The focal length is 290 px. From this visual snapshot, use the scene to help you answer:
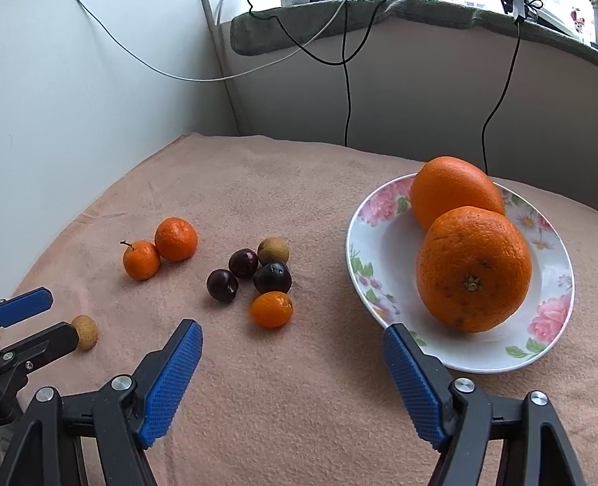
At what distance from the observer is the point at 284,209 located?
280 millimetres

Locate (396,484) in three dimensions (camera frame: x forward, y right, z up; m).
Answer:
(0.105, 0.053, -0.126)

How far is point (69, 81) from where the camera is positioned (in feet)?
0.840

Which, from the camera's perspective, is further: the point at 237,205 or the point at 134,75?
the point at 134,75

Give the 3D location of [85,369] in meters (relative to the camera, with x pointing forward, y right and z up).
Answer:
(0.176, -0.178, -0.106)

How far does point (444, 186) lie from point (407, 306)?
0.277 ft

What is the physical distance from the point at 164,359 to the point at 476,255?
0.145m

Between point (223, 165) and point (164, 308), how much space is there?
8.59 inches

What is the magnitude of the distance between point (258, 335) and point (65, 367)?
189mm

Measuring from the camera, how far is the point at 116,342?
0.194 metres

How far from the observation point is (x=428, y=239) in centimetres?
15.3

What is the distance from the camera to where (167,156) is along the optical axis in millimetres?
426

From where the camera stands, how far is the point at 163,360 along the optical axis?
0.081 m

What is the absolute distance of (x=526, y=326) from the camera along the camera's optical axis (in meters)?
0.137

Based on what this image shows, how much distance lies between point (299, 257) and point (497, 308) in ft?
0.506

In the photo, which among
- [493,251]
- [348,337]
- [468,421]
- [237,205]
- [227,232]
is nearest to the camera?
[468,421]

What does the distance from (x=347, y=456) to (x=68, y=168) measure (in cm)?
45.5

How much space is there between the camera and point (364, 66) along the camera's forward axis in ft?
1.237

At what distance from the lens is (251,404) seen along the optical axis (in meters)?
0.153

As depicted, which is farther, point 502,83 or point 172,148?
point 172,148

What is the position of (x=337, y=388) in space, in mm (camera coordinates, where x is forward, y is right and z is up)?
(153, 23, -85)

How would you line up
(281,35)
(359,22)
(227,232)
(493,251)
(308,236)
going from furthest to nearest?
(281,35)
(359,22)
(227,232)
(308,236)
(493,251)

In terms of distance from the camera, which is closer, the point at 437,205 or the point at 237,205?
the point at 437,205
